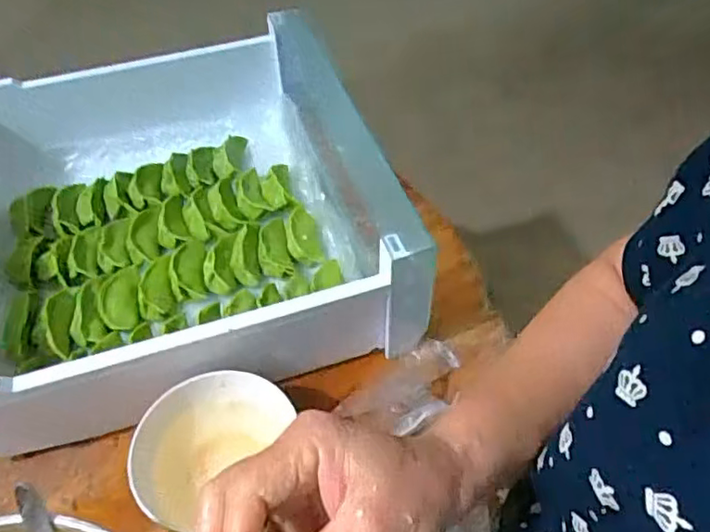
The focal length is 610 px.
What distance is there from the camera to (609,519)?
0.239 meters

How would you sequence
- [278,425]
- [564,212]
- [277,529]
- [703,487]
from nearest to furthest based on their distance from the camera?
[703,487] → [277,529] → [278,425] → [564,212]

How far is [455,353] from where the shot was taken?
51.7cm

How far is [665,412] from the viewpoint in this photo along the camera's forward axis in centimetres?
21.4

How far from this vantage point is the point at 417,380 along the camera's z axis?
51.0 centimetres

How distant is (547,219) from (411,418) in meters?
1.117

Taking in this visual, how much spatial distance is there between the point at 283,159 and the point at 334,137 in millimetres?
120

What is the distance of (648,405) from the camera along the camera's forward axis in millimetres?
220

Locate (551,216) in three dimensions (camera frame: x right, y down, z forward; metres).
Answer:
(0.473, -0.119, 1.461)

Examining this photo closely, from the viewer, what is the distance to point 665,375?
0.711ft

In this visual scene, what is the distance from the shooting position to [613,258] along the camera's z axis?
39.3 centimetres

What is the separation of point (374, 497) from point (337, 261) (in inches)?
12.96

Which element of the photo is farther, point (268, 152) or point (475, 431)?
point (268, 152)

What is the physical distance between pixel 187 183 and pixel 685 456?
54.0 centimetres

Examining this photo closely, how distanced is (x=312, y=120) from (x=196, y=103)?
0.137 m

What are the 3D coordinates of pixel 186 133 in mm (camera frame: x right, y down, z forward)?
(-191, -150, 693)

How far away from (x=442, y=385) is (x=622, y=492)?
27.6 cm

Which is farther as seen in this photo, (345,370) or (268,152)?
(268,152)

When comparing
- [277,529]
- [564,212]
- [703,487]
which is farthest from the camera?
[564,212]

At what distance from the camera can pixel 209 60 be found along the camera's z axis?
0.651 m

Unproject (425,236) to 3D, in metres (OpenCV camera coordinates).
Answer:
(0.051, -0.021, 0.438)

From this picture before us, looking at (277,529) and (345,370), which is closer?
(277,529)

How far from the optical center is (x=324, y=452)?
0.257 metres
